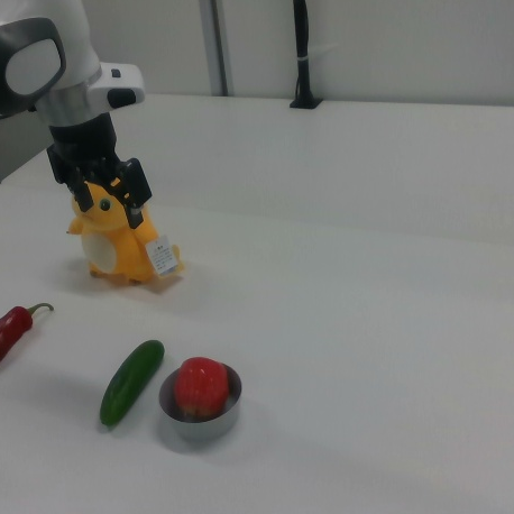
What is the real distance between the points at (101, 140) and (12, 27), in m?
0.19
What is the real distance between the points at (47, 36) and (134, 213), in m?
0.27
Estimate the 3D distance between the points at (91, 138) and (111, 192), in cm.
8.0
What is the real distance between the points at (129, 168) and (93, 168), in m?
0.05
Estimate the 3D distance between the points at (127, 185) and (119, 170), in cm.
2.3
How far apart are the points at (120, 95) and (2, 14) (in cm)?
16.5
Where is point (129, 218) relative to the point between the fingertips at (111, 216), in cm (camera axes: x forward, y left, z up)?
-4.4, -3.0, -0.5
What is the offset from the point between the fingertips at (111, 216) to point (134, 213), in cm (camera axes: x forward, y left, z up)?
-4.9, -3.6, 0.1
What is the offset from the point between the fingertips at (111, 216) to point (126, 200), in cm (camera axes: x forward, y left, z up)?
-6.6, -2.8, 1.7
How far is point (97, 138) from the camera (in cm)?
82.1
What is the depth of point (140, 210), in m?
0.89
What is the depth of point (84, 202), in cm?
94.8
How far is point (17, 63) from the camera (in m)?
0.67
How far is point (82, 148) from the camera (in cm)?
82.1
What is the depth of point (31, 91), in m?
0.70
